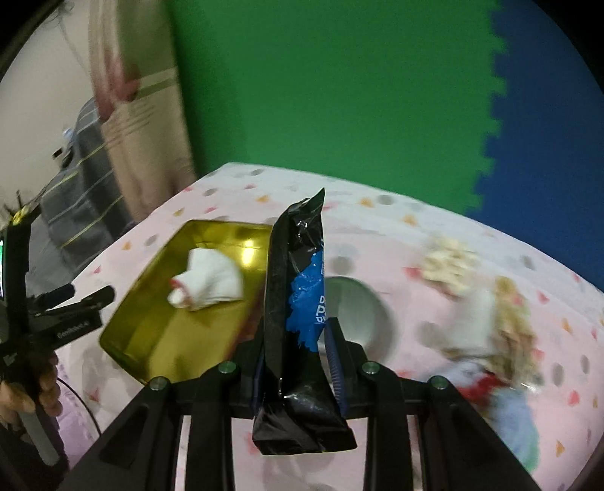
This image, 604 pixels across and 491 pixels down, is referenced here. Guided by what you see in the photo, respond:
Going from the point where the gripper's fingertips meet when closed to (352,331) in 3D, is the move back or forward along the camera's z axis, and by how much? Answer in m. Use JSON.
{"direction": "forward", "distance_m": 0.063}

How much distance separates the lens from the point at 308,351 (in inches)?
3.87

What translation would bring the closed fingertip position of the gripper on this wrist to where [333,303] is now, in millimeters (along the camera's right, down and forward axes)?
(31, 3, 84)

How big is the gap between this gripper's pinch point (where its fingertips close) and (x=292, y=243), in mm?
46

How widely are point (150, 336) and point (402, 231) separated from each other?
0.39 meters

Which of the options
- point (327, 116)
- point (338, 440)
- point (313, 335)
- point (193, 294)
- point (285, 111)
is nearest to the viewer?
point (338, 440)

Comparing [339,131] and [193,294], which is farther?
[339,131]

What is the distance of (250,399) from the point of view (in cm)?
6.6

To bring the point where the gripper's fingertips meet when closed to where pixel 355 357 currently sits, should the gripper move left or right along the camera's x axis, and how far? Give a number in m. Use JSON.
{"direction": "right", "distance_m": 0.022}

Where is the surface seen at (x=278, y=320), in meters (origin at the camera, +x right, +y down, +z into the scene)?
(-0.009, 0.027, 0.101)

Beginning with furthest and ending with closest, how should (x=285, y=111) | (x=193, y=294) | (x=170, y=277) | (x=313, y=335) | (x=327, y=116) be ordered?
(x=285, y=111), (x=327, y=116), (x=170, y=277), (x=193, y=294), (x=313, y=335)

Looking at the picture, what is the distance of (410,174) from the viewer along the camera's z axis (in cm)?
36.6

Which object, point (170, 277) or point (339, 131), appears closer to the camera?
point (170, 277)

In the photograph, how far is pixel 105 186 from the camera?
0.58m

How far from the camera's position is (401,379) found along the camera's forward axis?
7.1 cm

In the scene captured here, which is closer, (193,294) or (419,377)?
(419,377)

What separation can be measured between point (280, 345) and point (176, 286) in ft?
0.71

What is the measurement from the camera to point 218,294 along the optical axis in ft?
0.87

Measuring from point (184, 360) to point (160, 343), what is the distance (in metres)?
0.05

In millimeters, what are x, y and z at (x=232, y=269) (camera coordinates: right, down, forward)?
(-83, 11, 284)

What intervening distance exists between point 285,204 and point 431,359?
13.20 inches

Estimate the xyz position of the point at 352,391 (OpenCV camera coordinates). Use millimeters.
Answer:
(18, 44, 68)

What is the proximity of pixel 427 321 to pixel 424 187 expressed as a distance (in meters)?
0.26

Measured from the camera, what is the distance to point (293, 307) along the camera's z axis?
109mm

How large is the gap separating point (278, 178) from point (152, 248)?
11.87 inches

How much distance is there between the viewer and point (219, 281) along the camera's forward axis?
0.27 m

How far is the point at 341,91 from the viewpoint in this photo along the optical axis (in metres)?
0.34
